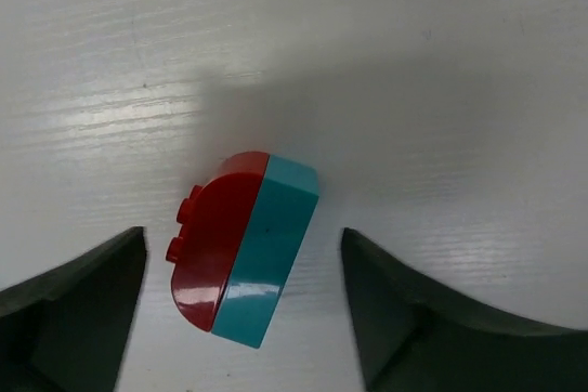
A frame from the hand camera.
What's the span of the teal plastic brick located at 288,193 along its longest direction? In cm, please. 6.8 cm.
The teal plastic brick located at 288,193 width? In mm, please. 18 mm.
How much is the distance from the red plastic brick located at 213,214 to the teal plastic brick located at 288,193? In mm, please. 26 mm.
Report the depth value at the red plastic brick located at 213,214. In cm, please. 14.0 cm.
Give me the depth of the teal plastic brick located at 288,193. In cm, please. 13.5 cm.
